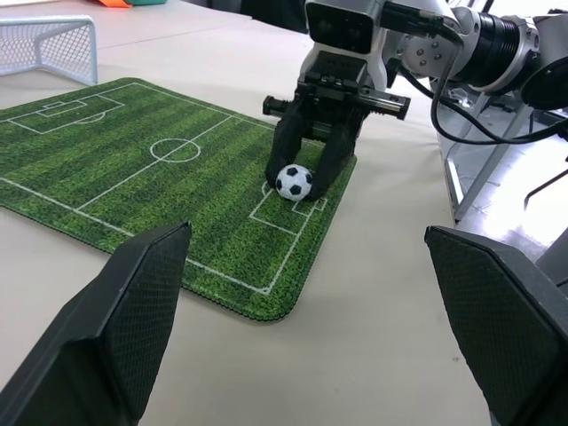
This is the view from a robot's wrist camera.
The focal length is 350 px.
<question>Is the camera more than 20 inches away from pixel 407,169?</question>
<answer>no</answer>
<question>Which is closer to the camera if you compare pixel 211,280 and pixel 377,215?</question>
<answer>pixel 211,280</answer>
<question>Distance of pixel 39,161 from the lens (inches)? Digits only.</question>
<answer>7.9</answer>
<question>In this picture, how far from the camera is pixel 262,378 (inches)? Digits only.</question>
<answer>4.9</answer>
<question>Find the depth of pixel 153,204. I need it in inches. Digits only.</question>
<answer>7.4</answer>
<question>Tell me how far into the scene pixel 422,135 sits, measured from the camera. I need it in inches. Digits only.</question>
<answer>15.0</answer>
<question>Could you work out the distance between pixel 422,135 and pixel 211,280 (inches)? Digits only.</question>
<answer>12.3</answer>
